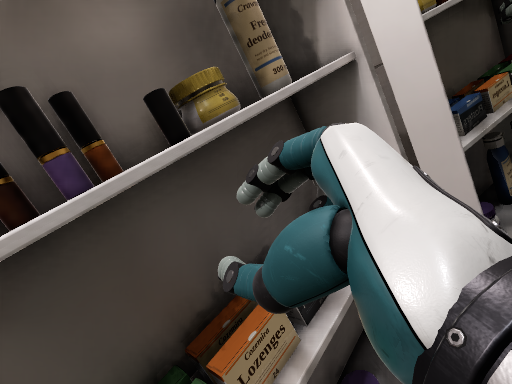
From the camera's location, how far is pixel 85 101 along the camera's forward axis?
0.28 m

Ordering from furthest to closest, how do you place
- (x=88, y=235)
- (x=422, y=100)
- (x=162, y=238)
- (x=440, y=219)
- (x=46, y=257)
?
(x=422, y=100) → (x=162, y=238) → (x=88, y=235) → (x=46, y=257) → (x=440, y=219)

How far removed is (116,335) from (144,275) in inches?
2.26

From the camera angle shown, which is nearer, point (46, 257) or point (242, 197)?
point (242, 197)

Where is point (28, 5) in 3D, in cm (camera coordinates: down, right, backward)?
(-16.6, -20.2, -26.3)

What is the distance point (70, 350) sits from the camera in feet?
0.83

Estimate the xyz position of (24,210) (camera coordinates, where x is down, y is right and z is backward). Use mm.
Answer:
(12, -149, -190)

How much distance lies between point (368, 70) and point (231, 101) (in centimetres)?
21.9

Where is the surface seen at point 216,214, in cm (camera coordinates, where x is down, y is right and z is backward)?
(2.8, -4.9, -36.5)

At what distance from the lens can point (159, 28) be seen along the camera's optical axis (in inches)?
13.57

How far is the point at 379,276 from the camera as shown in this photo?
0.08 metres

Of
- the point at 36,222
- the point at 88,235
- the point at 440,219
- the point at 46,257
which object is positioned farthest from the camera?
the point at 88,235

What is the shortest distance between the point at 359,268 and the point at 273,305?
2.07 inches

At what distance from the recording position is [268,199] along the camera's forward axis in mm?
206

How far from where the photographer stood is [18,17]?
0.842 feet

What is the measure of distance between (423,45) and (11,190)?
406 millimetres

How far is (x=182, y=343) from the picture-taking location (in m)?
0.32

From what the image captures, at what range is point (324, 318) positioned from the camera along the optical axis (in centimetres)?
30.2

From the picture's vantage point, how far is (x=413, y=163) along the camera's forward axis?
2.215 feet

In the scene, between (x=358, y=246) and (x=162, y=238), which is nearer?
(x=358, y=246)

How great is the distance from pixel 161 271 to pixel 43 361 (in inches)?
4.54

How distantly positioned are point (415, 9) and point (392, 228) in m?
0.34

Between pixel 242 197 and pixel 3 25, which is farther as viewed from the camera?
pixel 3 25
